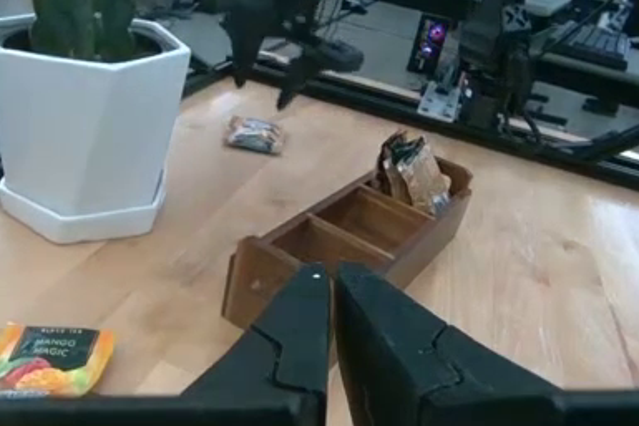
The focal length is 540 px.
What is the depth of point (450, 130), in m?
0.743
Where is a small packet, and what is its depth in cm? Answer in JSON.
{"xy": [254, 135], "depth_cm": 61.7}
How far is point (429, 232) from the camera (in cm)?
39.7
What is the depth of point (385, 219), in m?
0.435
